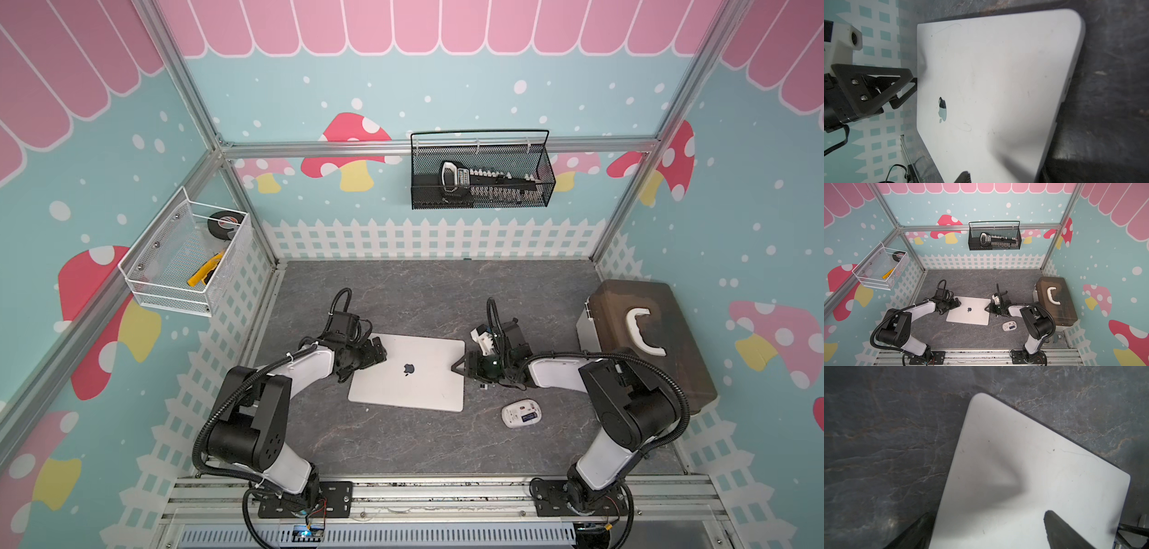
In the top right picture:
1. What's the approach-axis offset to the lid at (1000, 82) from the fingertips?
about 0.037 m
